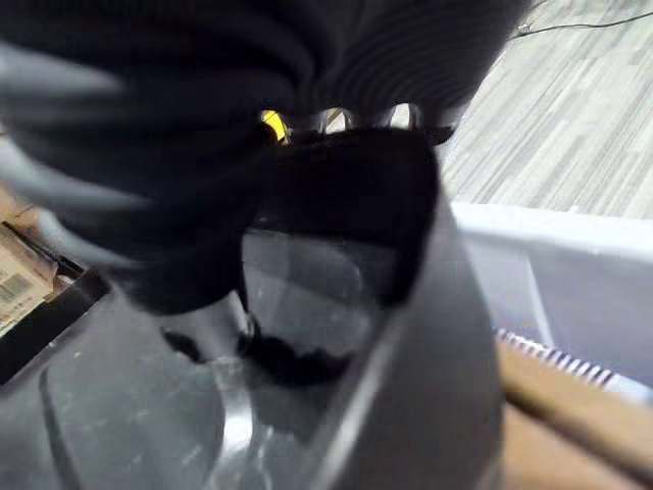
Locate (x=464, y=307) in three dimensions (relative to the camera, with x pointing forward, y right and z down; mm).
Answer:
(128, 61, 19)

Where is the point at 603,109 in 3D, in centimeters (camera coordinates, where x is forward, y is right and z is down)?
(84.8, 77.6, -40.0)

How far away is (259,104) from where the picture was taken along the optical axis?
0.206ft

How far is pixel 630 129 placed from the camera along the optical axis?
30.49 inches

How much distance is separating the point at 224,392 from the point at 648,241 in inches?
6.64

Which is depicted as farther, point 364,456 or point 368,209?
point 368,209

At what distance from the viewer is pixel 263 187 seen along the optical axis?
0.075m

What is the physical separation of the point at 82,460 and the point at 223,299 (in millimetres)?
119

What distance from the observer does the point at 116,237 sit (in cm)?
5.8

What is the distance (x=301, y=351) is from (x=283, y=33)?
0.270 feet

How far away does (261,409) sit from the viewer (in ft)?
0.324

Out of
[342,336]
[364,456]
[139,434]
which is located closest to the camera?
[364,456]

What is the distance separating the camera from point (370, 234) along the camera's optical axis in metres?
0.114

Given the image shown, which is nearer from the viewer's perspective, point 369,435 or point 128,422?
point 369,435

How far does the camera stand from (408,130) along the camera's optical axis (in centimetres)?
10.6

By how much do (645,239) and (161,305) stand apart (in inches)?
6.80

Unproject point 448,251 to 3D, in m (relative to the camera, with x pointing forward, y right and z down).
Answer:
(0.129, 0.055, -0.004)

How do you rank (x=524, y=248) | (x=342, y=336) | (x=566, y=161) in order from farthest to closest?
(x=566, y=161)
(x=524, y=248)
(x=342, y=336)

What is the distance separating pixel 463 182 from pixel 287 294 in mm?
976

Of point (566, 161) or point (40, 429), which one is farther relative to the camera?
point (566, 161)

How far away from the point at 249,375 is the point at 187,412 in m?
0.037

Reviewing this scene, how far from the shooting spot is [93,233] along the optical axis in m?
0.056

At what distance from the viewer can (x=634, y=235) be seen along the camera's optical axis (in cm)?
12.8
